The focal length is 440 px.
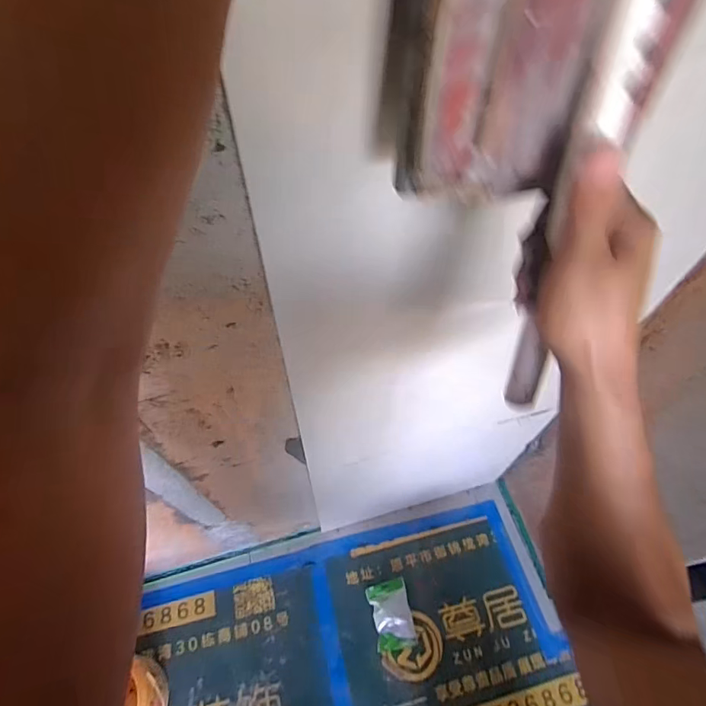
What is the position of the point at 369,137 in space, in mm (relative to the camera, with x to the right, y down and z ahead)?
(12, -165, 336)

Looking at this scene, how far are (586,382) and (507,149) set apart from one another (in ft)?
0.49

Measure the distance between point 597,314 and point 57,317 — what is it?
10.40 inches

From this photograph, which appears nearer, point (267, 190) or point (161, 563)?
point (267, 190)

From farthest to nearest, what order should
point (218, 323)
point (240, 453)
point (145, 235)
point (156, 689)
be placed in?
point (156, 689) → point (240, 453) → point (218, 323) → point (145, 235)

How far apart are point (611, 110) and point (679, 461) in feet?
2.48

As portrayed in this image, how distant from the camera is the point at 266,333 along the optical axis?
1.698ft

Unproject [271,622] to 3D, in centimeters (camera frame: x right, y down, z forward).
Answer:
(-23.4, 76.4, 127.2)

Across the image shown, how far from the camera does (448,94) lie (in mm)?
240

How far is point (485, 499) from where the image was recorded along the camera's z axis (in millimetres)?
1461

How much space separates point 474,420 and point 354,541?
0.53m

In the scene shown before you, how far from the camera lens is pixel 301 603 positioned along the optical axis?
4.247ft

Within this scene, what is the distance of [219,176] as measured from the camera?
1.124 feet

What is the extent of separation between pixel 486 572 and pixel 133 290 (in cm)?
147.7

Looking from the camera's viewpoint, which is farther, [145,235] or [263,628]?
[263,628]

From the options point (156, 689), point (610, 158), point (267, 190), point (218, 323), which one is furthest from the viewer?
point (156, 689)

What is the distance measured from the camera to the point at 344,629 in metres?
1.26

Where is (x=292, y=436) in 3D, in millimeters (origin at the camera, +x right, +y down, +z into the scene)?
(-109, 145, 782)

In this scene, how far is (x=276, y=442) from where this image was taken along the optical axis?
2.567ft

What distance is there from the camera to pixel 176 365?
524 mm

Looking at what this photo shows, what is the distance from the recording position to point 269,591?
1314 millimetres

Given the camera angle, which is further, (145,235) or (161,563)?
(161,563)

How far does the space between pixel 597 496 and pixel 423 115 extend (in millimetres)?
273
